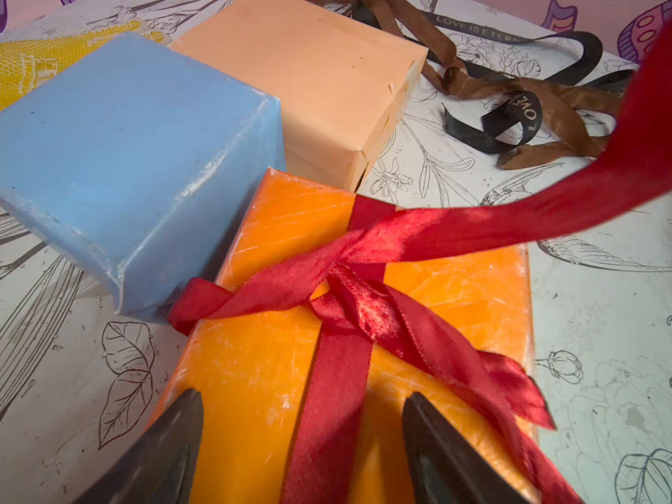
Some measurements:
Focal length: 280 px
Roughly how far is the surface at <624, 34> from the surface at <342, 322> in the actual scene? Report lengths in cm. No need to be exact. Say it as you would aloud.

fifty-five centimetres

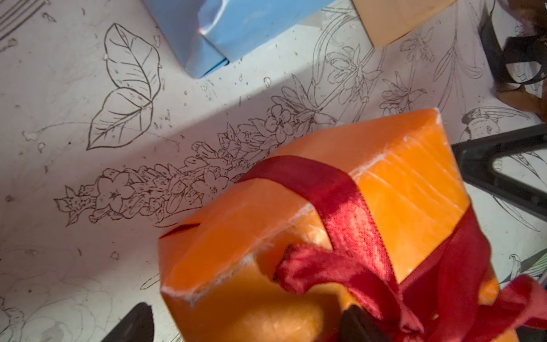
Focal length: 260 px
Roughly how far is the surface at <156, 95> from the surface at <153, 39> in the actual scene? Report lengths in cm. No need to be exact. Say it as you would aloud.

three centimetres

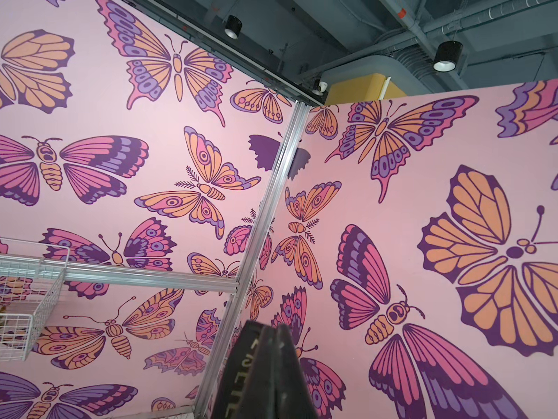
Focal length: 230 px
Roughly how far is the surface at <381, 333> from the surface at <313, 264> in the actual scene? Report lengths in cm. No need to be exact. Say it as you would aloud.

nineteen centimetres

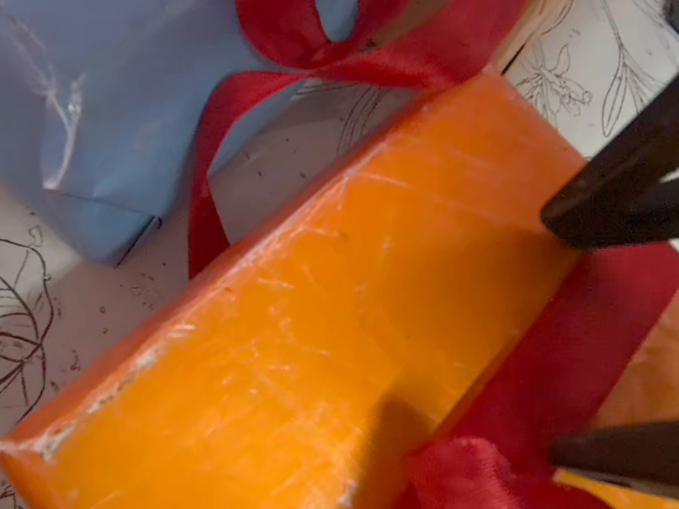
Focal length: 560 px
Roughly how far is the surface at <301, 497> from the surface at <667, 469> in the actual scene? Report lengths in cm. No need to be exact. Say it as you would aloud.

five centimetres

